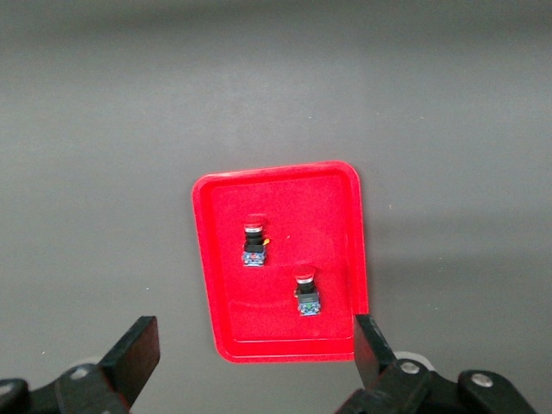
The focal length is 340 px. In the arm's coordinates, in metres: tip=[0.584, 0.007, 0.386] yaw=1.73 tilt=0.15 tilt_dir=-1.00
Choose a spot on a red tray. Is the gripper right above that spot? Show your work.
Red tray: at (307, 203)
Spot straight below the gripper: (304, 213)
Error right in the picture: about 0.005 m
Error up in the picture: about 0.017 m
Picture right, in the arm's axes = (cos(yaw), sin(yaw)) = (cos(1.73), sin(1.73)) = (-0.159, 0.987)
Picture up, in the arm's axes = (-sin(yaw), cos(yaw)) = (-0.987, -0.159)
Move = error right * picture right + error up * picture up = 0.005 * (-0.159, 0.987) + 0.017 * (-0.987, -0.159) = (-0.018, 0.002) m
Goal = tip + move = (0.584, 0.007) + (-0.018, 0.002) = (0.566, 0.009) m
Length of the move = sqrt((-0.018)^2 + 0.002^2) = 0.018 m
Lined up (within 0.02 m)? 0.018 < 0.02, so yes
